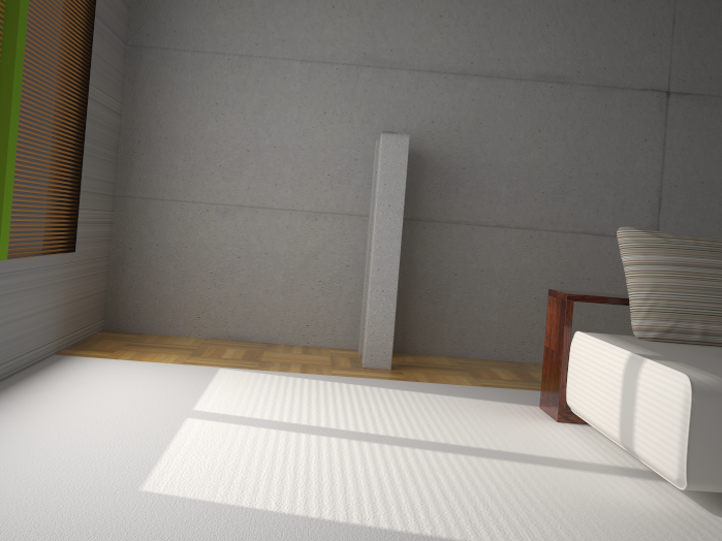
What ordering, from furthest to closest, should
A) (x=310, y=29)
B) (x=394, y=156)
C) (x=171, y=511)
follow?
(x=310, y=29) → (x=394, y=156) → (x=171, y=511)

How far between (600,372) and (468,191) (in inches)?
124

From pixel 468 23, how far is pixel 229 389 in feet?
12.5

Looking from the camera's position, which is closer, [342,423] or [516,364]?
[342,423]

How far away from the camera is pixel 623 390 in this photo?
4196 mm

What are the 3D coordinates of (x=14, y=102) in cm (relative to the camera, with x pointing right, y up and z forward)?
(-182, 88, 474)

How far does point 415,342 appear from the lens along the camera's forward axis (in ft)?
24.6

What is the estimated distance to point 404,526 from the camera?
3.12 m

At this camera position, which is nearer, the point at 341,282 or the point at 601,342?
the point at 601,342

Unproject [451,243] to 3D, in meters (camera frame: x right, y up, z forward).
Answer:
(0.74, 0.23, 7.47)

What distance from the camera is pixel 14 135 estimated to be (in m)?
4.79

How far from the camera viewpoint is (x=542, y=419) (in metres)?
5.18

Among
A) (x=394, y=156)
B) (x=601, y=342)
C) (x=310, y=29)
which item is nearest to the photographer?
(x=601, y=342)

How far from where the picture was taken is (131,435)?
4033 mm

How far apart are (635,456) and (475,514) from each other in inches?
44.0

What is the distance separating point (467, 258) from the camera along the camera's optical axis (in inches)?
294

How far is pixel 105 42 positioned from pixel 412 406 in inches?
138

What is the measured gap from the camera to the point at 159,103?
23.9ft

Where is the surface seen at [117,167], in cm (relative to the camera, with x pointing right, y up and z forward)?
(-197, 83, 730)

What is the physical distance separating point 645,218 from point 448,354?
197cm

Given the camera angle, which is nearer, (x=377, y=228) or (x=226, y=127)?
(x=377, y=228)

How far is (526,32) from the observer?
741 cm

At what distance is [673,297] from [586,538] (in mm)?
2060
